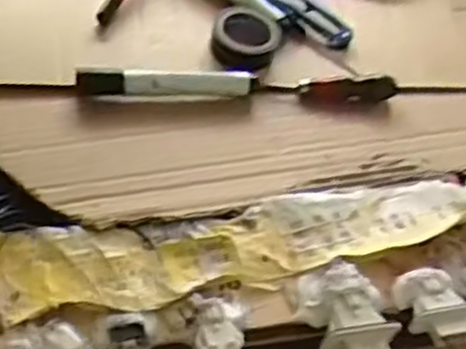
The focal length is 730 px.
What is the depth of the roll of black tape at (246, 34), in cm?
56.4
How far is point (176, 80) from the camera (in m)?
0.522
